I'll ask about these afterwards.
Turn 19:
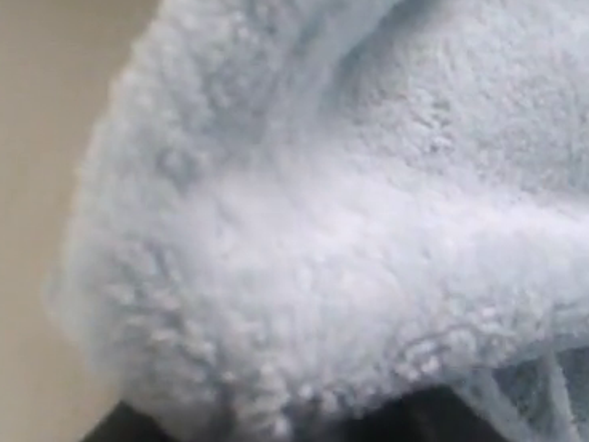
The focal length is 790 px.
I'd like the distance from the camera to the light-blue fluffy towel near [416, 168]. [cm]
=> 10.8 cm
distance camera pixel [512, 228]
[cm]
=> 10.8 cm
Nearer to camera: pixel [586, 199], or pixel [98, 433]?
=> pixel [98, 433]
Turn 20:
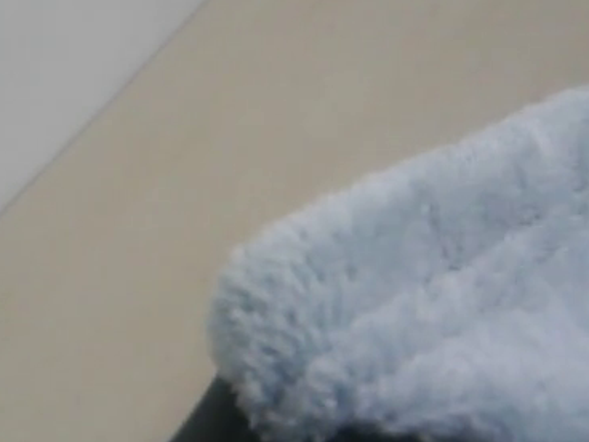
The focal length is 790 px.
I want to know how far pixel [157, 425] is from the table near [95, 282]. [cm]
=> 12.8 cm
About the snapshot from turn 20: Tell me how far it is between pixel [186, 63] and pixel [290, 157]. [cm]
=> 14.4 cm
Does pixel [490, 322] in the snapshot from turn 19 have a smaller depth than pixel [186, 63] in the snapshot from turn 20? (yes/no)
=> yes
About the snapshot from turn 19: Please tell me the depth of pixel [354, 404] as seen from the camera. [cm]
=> 9.6 cm
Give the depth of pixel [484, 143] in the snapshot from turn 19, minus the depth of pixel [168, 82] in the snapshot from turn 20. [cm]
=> -48.6 cm
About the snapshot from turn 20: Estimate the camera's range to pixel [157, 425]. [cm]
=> 48.6 cm
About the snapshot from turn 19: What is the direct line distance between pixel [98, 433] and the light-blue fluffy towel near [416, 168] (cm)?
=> 5.3 cm
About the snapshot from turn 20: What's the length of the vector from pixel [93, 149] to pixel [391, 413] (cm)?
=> 55.5 cm
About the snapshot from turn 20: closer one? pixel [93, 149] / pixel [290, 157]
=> pixel [290, 157]
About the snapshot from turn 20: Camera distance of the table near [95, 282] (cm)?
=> 56.5 cm
